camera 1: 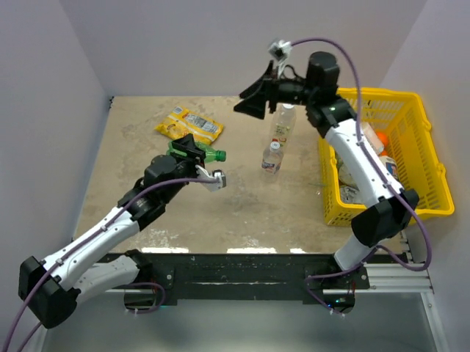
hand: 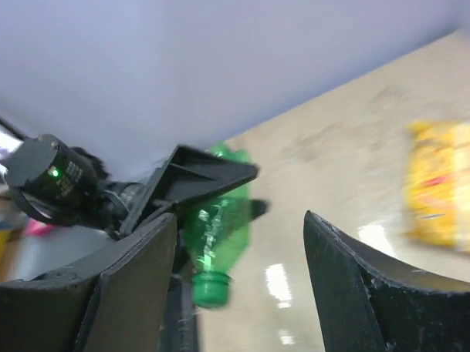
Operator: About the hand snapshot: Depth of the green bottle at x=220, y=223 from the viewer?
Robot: 274 mm.
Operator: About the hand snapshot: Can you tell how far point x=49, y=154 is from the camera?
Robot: 267 mm.
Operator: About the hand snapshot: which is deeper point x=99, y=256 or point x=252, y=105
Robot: Point x=252, y=105.
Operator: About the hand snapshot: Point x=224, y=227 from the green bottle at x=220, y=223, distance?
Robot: 5 mm.
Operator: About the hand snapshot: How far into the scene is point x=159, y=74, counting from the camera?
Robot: 693 mm.
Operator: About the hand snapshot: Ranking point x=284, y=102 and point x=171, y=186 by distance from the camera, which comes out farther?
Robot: Point x=284, y=102.
